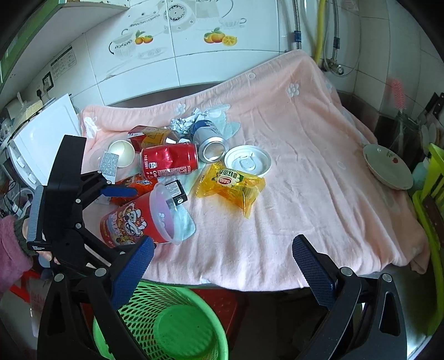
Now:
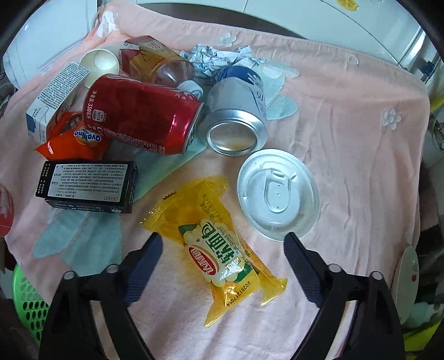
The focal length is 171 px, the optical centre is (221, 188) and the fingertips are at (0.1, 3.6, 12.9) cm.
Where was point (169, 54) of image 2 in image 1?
[163, 130]
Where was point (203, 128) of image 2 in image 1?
[200, 154]
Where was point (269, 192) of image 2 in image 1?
[243, 164]
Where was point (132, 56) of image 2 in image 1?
[141, 139]
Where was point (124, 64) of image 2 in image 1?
[136, 146]
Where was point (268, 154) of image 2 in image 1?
[234, 151]
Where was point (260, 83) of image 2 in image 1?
[213, 124]
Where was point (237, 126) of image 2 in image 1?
[213, 145]
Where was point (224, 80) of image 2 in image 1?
[196, 131]
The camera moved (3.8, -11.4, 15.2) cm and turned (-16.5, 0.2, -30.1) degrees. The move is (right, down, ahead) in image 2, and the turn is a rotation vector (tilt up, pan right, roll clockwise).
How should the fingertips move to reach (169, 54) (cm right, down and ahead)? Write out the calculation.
In image 1: (163, 130)
Lens distortion: too large to triangulate
Depth by eye ≈ 14.8 cm
Right of the camera ≈ -6.2 cm
Down from the camera ≈ -15.8 cm
Offset = (right, down, depth) - fingertips = (-6.2, -15.8, 14.8) - (0.1, 3.6, 12.9) = (-6.3, -19.4, 1.9) cm
Would closing now pinch that exact spot? no
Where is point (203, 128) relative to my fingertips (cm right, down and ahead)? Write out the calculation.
In image 1: (200, 154)
Lens distortion: small
Without the rotation = (200, 154) rotated by (16.5, -0.2, 30.1) degrees = (233, 93)
Parallax in y = 93 - 128 = -35 px
Pixels from centre = 93 - 188 = -95 px
Depth = (focal length · move down - pixels from centre · move ahead) / parallax = (171 · (-11.4) - (-95) · 15.2) / (-35) = (-1949.4 - (-1444)) / (-35) = -505.4 / (-35) = 14.4 cm
Right of the camera ≈ -1.6 cm
Down from the camera ≈ -5.2 cm
Offset = (right, down, depth) - fingertips = (-1.6, -5.2, 14.4) - (0.1, 3.6, 12.9) = (-1.7, -8.8, 1.5) cm
Would closing now pinch that exact spot? no
